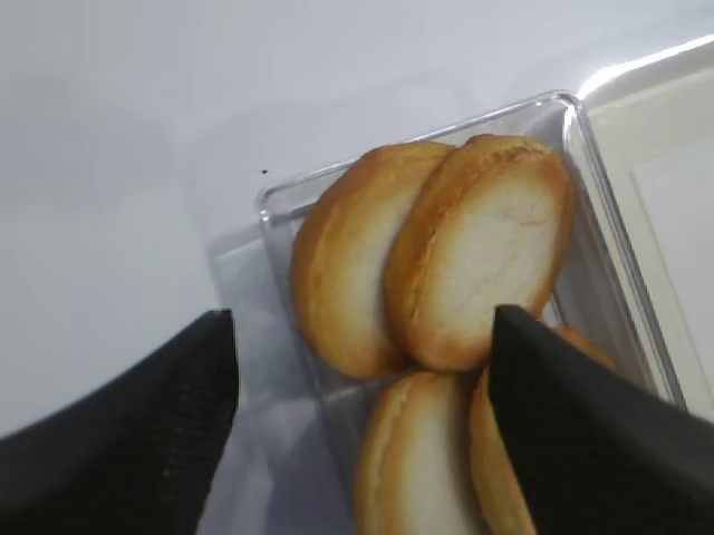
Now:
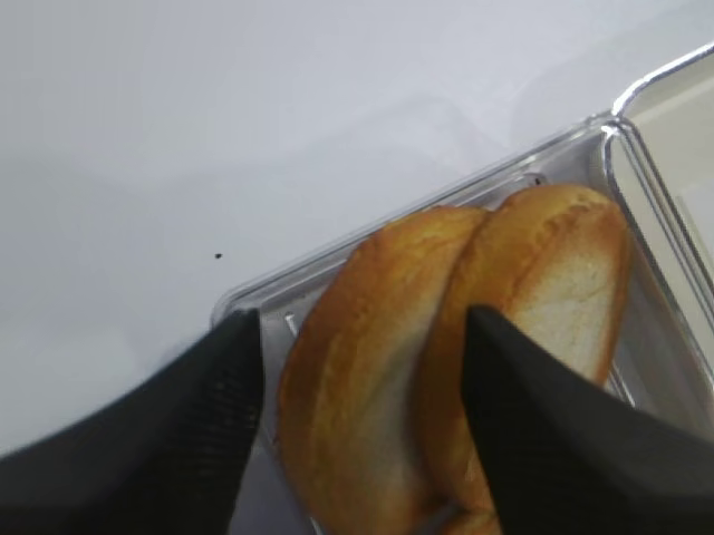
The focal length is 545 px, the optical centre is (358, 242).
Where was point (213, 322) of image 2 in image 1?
[255, 218]
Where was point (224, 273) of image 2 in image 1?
[268, 184]
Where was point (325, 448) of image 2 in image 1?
[319, 279]
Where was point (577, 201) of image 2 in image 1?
[522, 144]
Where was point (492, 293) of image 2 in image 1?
[447, 195]
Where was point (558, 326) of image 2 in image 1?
[498, 235]
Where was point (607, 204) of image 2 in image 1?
[547, 153]
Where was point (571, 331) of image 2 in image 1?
[510, 244]
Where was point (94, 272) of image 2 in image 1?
[175, 169]
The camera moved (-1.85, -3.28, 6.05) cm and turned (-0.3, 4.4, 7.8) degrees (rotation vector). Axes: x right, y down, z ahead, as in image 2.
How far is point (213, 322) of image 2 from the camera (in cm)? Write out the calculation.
Same point in image 1: (255, 218)
Lens distortion: small
With the camera's turn undone = (255, 218) rotated by (0.3, -4.4, -7.8) degrees = (208, 232)
Disparity in y = 232 - 322 = -90 px
Pixels from centre = 232 - 242 = -10 px
Depth = (focal length · move down - pixels from centre · move ahead) / disparity = (545 · (-3.28) - (-10) · 6.05) / (-90) = (-1787.6 - (-60.5)) / (-90) = -1727.1 / (-90) = 19.2 cm
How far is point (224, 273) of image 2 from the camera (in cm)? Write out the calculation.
Same point in image 1: (268, 184)
Lens distortion: small
With the camera's turn undone = (268, 184) rotated by (0.3, -4.4, -7.8) degrees = (217, 196)
Disparity in y = 196 - 273 = -77 px
Pixels from centre = 196 - 242 = -46 px
Depth = (focal length · move down - pixels from centre · move ahead) / disparity = (545 · (-3.28) - (-46) · 6.05) / (-77) = (-1787.6 - (-278.3)) / (-77) = -1509.3 / (-77) = 19.6 cm
